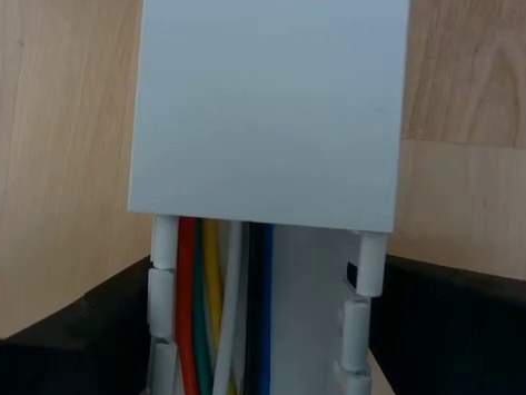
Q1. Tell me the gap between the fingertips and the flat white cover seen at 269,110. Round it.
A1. It's 5cm.

